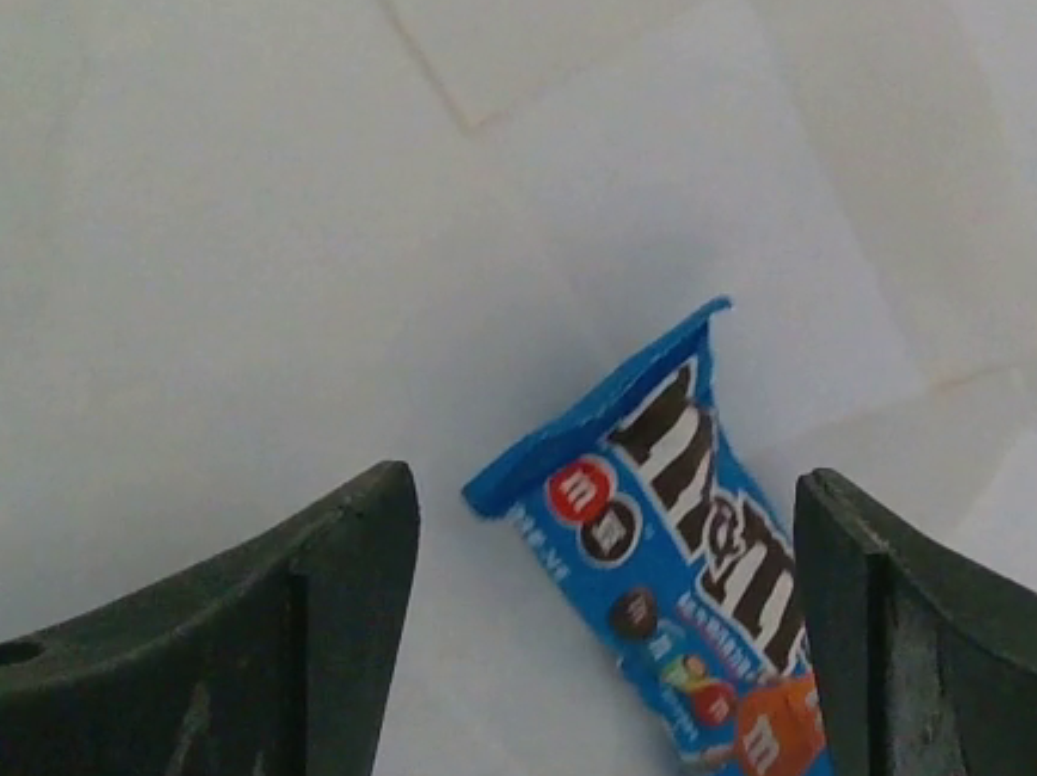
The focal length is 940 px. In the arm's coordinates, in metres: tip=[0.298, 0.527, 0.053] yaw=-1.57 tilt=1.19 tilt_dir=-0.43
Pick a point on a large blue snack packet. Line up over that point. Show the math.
Large blue snack packet: at (631, 497)
Going straight down, the gripper lands at: (501, 477)
Error right in the picture ≈ 0.026 m
Error up in the picture ≈ -0.004 m
Picture right, in the arm's axes = (cos(yaw), sin(yaw)) = (cos(-1.57), sin(-1.57)) = (0.001, -1.000)
Picture up, in the arm's axes = (-sin(yaw), cos(yaw)) = (1.000, 0.001)
Move = error right * picture right + error up * picture up = 0.026 * (0.001, -1.000) + (-0.004) * (1.000, 0.001) = (-0.004, -0.026) m
New position = tip + move = (0.298, 0.527) + (-0.004, -0.026) = (0.294, 0.501) m
Distance to move = sqrt((-0.004)^2 + (-0.026)^2) = 0.026 m
Lined up to begin with (within 0.02 m)? 0.026 >= 0.02, so no
